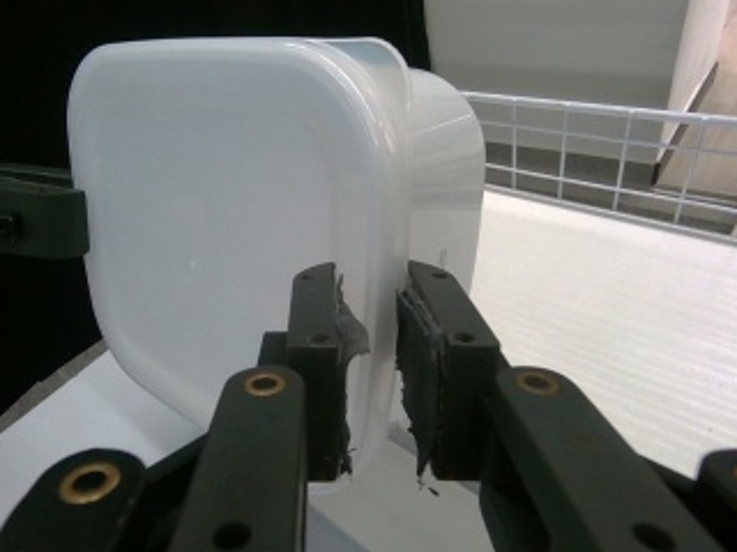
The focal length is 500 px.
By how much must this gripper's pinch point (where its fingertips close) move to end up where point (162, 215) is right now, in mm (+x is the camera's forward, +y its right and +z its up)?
(51, -69, 27)

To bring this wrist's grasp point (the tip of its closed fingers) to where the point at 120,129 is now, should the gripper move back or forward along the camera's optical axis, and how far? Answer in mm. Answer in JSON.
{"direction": "forward", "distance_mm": 50}

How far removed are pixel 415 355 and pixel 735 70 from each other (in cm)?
252.3

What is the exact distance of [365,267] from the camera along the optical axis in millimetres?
103

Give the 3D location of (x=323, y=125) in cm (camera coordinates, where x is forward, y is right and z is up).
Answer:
(10.0, -0.9, 3.0)

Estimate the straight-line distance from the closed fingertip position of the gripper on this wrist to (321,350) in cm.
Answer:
4.0

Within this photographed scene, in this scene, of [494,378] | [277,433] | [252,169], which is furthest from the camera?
[252,169]

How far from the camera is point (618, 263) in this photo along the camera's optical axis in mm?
224

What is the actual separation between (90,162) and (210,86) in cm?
8.3

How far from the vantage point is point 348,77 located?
3.81 inches

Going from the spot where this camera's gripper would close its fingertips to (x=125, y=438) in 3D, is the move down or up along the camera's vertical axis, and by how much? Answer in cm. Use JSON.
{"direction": "down", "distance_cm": 14.1}

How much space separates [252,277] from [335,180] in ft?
0.18

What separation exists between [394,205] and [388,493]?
0.30 meters

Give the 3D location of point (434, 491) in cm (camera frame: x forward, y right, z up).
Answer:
(31.6, 4.0, -13.4)

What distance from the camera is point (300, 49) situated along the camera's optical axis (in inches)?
3.96

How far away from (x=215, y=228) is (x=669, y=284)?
0.18 meters

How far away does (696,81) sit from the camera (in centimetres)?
180.8

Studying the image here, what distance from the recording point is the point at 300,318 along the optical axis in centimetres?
8.2

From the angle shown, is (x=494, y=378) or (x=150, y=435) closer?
(x=494, y=378)

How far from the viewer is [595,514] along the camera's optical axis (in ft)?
0.16

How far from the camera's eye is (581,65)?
4.962 feet

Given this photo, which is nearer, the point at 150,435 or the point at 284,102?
the point at 284,102

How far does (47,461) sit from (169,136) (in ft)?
1.38

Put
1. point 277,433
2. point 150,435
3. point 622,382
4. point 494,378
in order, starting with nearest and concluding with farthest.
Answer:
point 277,433, point 494,378, point 622,382, point 150,435

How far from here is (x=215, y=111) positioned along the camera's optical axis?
0.421ft

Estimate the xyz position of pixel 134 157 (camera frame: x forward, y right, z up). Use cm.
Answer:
(16.3, -7.9, 4.0)

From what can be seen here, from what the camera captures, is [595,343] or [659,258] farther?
[659,258]
